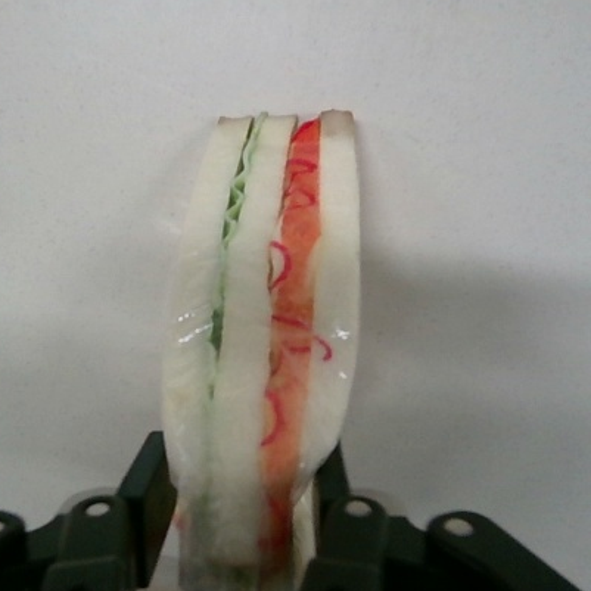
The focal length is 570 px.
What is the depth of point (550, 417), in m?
0.217
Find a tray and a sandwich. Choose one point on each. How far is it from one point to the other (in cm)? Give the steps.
Tray: pixel (551, 137), depth ≈ 19.5 cm
Sandwich: pixel (263, 345), depth ≈ 13.9 cm
Offset across the image ≈ 11.6 cm
Depth offset = 19.5 - 13.9 = 5.6 cm
Straight-line distance = sqrt(offset across the image^2 + depth offset^2) = sqrt(11.6^2 + 5.6^2) = 12.9 cm
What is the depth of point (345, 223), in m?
0.153
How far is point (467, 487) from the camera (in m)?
0.224
